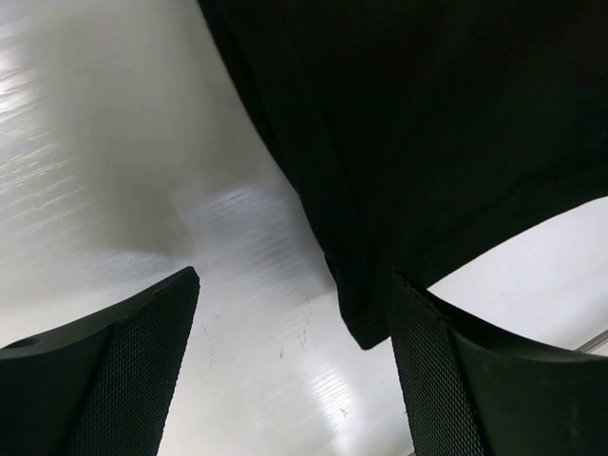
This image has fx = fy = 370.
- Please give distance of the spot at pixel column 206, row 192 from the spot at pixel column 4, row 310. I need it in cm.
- 8.7 cm
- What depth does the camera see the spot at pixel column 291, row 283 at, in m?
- 0.187 m
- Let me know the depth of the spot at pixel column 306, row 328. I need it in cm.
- 21.1 cm
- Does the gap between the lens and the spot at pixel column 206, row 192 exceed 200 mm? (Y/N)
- N
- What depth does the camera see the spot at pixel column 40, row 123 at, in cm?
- 11.0 cm
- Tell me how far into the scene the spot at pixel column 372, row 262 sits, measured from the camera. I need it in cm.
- 19.5 cm
